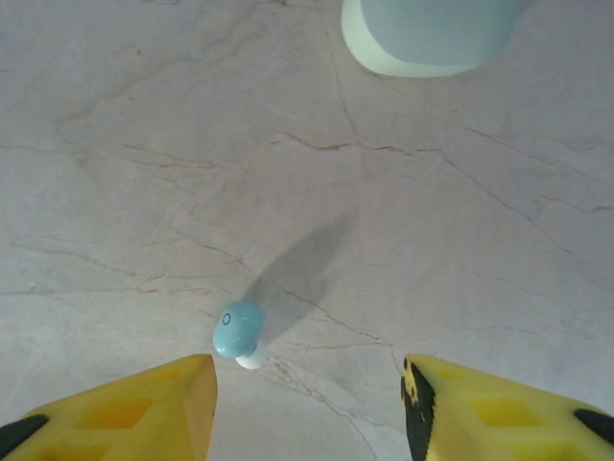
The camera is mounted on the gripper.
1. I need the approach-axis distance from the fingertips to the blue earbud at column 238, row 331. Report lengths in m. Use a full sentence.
Along the tool axis, the blue earbud at column 238, row 331 sits beyond the tool tip by 0.037 m.
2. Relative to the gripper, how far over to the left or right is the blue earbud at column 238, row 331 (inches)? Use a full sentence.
The side-to-side move that centers the gripper on the blue earbud at column 238, row 331 is 1.0 in left.
